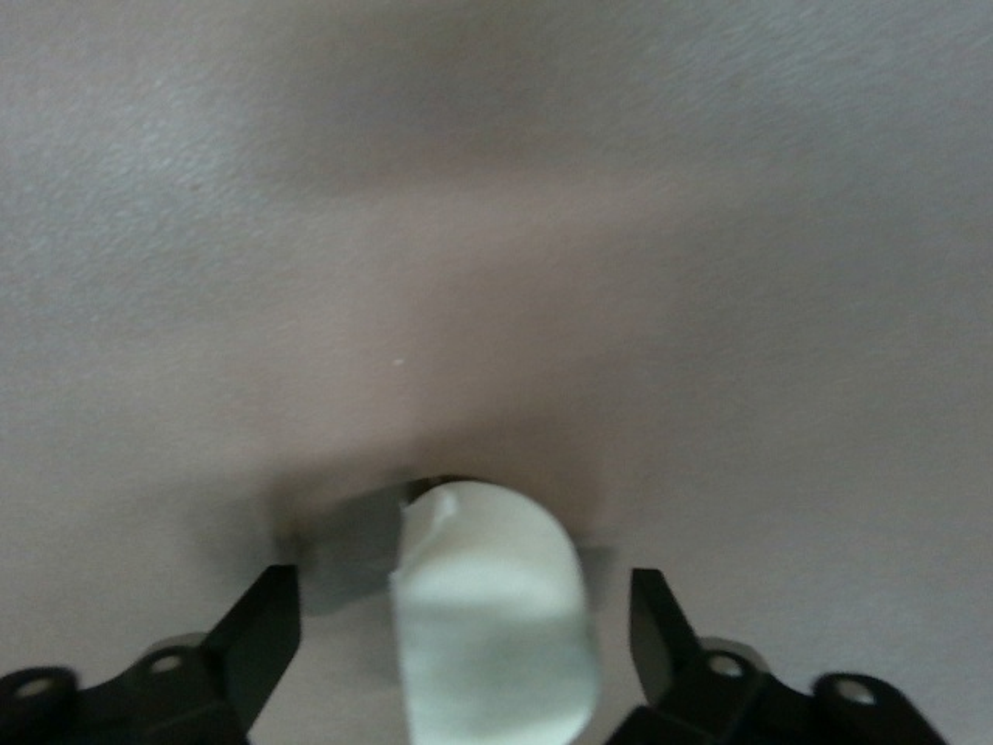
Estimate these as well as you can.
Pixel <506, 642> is 0.031 meters above the tabletop.
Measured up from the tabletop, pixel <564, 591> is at 0.026 meters.
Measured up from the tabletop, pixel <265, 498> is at 0.000 meters.
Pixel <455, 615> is 0.030 meters above the tabletop.
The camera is 0.123 meters above the tabletop.
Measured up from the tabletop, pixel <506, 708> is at 0.033 meters.
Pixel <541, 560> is 0.023 meters above the tabletop.
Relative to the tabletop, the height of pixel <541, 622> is 0.030 meters.
